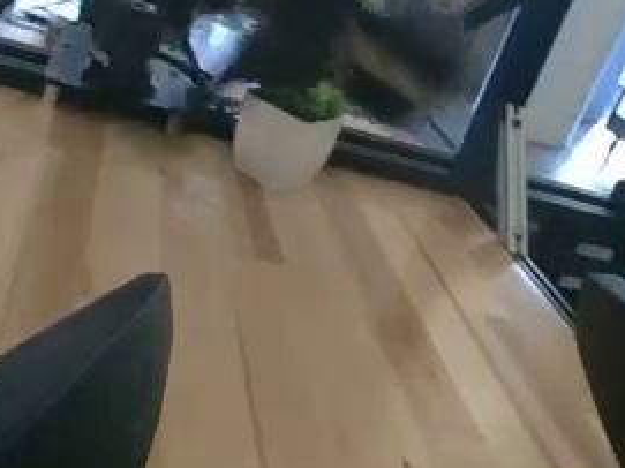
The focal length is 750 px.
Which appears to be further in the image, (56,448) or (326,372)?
(326,372)

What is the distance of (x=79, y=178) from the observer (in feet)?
1.722

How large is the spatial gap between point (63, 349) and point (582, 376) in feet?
1.622

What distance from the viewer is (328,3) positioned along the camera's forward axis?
0.254 metres

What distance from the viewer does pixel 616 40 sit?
431.7 centimetres

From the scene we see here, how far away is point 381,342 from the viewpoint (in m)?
0.470

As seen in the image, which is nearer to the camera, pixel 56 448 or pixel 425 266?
pixel 56 448

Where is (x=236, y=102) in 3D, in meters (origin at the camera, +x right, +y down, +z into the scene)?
(-0.072, -0.125, 0.702)

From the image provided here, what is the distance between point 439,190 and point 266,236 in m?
0.280

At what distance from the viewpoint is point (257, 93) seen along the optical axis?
600 millimetres

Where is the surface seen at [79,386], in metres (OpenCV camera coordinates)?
(-0.022, 0.014, 0.073)

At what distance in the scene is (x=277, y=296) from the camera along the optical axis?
1.561 ft

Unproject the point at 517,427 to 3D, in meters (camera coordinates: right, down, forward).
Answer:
(0.119, 0.111, 0.439)

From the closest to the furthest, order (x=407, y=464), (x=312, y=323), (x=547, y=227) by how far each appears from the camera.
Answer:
(x=407, y=464), (x=312, y=323), (x=547, y=227)

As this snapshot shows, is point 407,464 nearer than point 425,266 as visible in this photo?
Yes

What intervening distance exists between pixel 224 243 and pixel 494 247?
276 mm

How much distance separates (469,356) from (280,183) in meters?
0.223

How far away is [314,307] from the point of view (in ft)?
1.575

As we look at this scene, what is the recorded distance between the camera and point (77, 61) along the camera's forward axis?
2.142ft

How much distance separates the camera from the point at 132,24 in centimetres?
64.5

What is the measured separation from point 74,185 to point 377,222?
0.253m

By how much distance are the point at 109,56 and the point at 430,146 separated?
34.4 cm

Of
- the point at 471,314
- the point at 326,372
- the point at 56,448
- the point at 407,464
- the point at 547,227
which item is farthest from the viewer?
the point at 547,227
